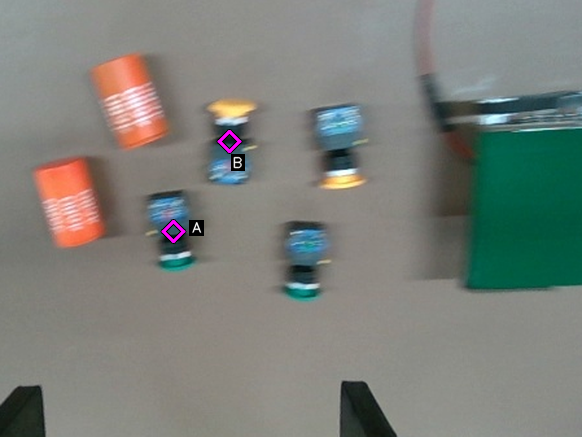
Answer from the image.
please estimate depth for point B 18.8 inches
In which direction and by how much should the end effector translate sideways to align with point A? left: 1.7 inches
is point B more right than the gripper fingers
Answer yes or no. yes
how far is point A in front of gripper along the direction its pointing 13.4 inches
